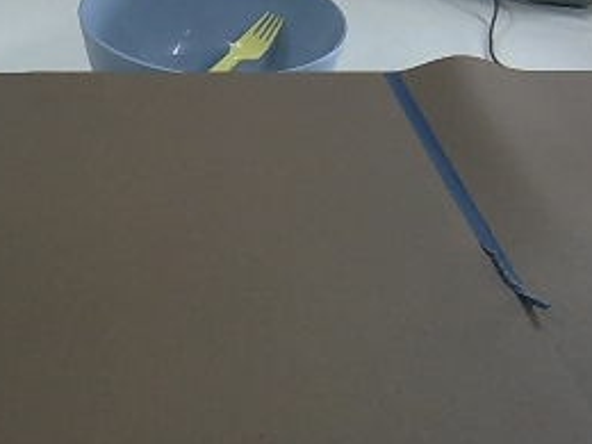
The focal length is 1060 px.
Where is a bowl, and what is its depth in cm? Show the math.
Position in the image: (169, 19)
Endpoints: (80, 17), (342, 17)
Size in pixels = 342 - 80 = 262 px
True size ≈ 19.4 cm
Depth = focal length * true size / size in pixels = 1060 * 19.4 / 262 = 78.5 cm
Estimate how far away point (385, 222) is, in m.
0.56
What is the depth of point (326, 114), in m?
0.65
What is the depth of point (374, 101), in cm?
66.4
